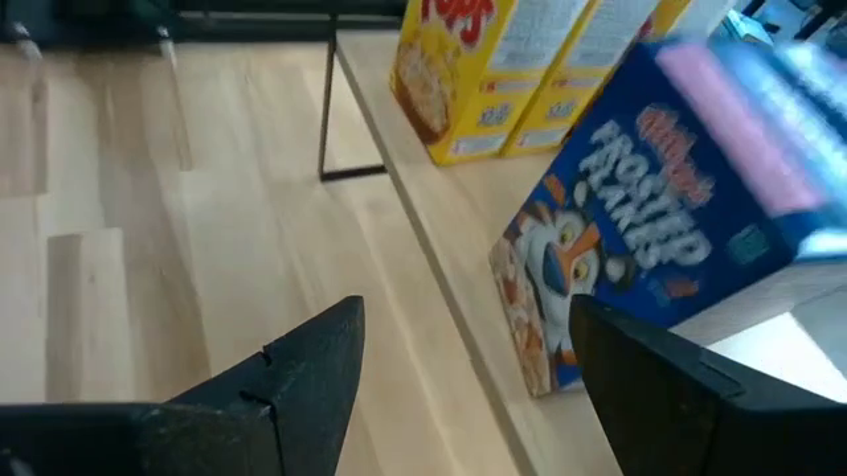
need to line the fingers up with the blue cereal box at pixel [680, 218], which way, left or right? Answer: right
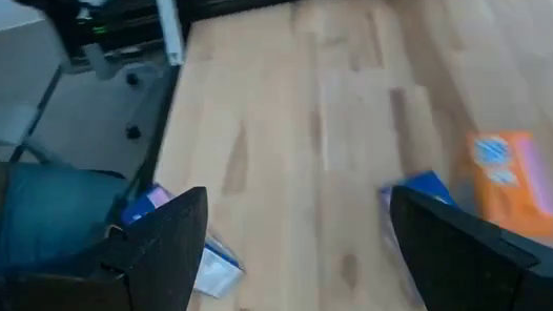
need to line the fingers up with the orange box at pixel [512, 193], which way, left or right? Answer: right
